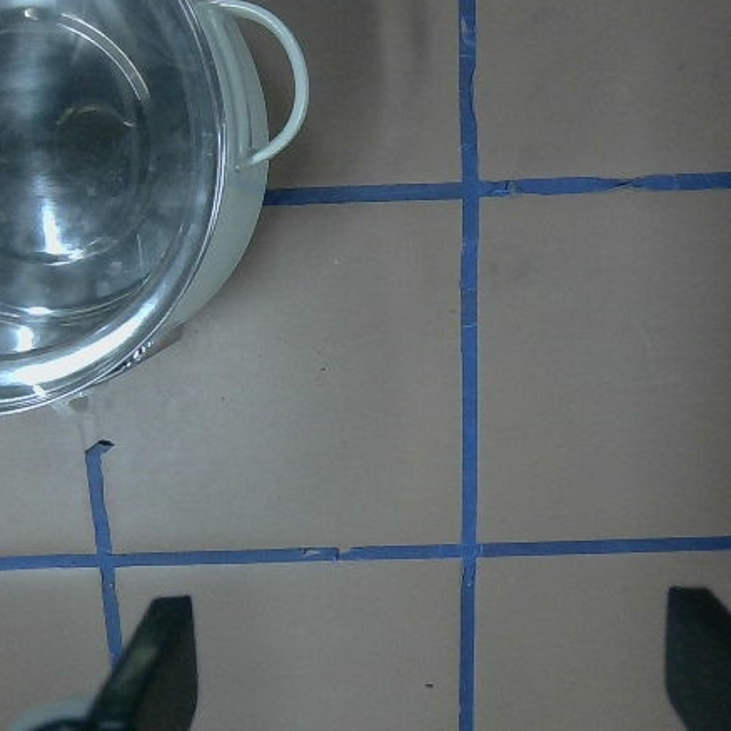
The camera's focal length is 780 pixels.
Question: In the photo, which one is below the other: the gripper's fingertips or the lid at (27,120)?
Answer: In the photo, the gripper's fingertips are below the lid at (27,120).

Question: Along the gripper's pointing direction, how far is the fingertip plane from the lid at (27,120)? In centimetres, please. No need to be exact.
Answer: The lid at (27,120): 28 cm.

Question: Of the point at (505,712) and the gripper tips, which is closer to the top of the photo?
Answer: The gripper tips are closer to the top edge than the point at (505,712).

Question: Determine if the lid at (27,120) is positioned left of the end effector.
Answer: Yes.

